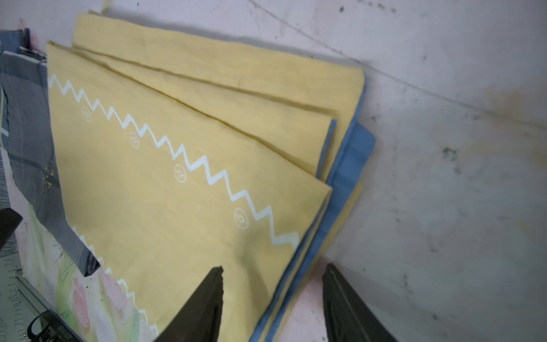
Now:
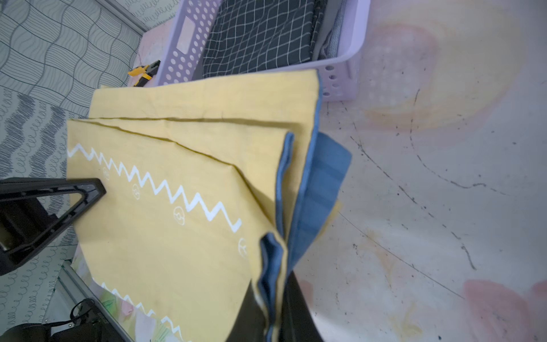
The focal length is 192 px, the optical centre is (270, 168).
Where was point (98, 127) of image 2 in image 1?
moved
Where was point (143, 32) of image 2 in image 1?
out of view
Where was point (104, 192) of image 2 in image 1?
moved
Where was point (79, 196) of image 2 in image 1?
moved
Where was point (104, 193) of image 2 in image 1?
moved
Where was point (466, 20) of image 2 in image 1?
out of view
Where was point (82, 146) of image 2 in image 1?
moved
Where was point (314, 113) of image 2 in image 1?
moved
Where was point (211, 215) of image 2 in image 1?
moved
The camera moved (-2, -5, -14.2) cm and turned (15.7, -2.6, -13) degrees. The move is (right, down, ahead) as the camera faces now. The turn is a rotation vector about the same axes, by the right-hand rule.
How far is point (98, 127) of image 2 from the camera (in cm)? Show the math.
In image 1: it moved, so can't triangulate
Depth by eye ≈ 16.9 cm
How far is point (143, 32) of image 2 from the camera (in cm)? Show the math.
In image 1: out of view, so can't triangulate
Depth by eye ≈ 66.8 cm
